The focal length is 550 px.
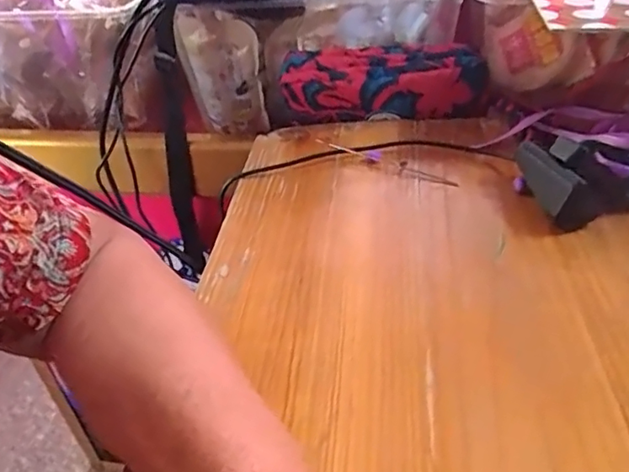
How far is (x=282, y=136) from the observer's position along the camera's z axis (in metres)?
0.51

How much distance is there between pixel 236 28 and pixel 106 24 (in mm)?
128

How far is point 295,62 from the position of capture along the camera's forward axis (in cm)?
50.3

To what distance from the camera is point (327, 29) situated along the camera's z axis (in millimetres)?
545

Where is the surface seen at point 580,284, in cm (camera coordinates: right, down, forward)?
(15.3, 2.8, 31.8)

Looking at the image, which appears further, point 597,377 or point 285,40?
point 285,40

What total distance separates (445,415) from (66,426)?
3.477 feet

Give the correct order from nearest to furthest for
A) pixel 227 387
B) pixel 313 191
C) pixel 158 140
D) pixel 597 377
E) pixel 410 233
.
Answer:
pixel 227 387 → pixel 597 377 → pixel 410 233 → pixel 313 191 → pixel 158 140

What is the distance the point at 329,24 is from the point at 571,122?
0.25m

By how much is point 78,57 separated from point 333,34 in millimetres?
260

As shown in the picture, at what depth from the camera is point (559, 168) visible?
0.36 m

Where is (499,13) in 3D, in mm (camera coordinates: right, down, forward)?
(172, -206, 513)

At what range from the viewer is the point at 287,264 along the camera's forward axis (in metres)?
0.36

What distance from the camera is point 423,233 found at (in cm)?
37.8

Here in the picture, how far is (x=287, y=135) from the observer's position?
507mm

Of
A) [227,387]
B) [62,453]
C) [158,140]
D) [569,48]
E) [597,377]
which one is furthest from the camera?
[62,453]

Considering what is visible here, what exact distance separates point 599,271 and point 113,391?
272 millimetres

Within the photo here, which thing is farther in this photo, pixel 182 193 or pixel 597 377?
pixel 182 193

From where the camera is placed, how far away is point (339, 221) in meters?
0.39

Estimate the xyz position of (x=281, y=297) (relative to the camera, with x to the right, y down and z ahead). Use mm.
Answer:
(-20, 37, 331)

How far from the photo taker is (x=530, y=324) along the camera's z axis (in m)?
0.30

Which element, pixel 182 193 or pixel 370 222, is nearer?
pixel 370 222

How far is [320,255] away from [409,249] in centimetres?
6.0
